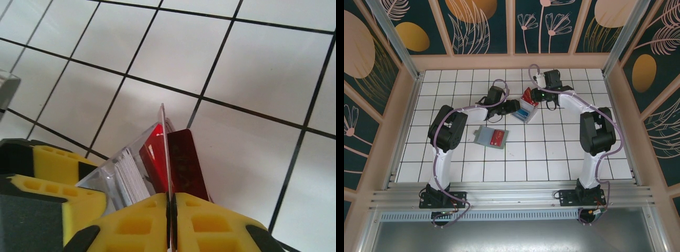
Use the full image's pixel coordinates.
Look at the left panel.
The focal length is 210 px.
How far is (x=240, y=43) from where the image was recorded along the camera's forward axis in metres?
0.22

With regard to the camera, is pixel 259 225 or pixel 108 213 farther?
pixel 108 213

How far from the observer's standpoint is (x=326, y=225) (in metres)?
0.16

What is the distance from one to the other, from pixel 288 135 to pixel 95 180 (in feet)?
0.57

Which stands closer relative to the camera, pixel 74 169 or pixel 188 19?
pixel 74 169

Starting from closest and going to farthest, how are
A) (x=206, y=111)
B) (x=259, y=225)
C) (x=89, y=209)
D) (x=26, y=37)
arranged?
1. (x=259, y=225)
2. (x=89, y=209)
3. (x=206, y=111)
4. (x=26, y=37)

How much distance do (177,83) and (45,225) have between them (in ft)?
0.57

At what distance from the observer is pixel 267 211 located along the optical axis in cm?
17.5

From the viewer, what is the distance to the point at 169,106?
227mm

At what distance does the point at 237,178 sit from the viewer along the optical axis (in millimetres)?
189

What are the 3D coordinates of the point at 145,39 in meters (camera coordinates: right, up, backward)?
(-0.028, 0.112, -0.261)

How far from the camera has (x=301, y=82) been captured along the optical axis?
0.19 m

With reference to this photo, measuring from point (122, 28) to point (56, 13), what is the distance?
135 millimetres

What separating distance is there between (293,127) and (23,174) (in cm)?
23.9

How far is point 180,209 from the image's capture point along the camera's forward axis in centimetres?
7.3

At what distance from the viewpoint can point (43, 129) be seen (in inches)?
10.67

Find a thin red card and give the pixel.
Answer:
[164, 153]

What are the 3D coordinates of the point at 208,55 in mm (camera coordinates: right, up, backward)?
(45, 80, -230)
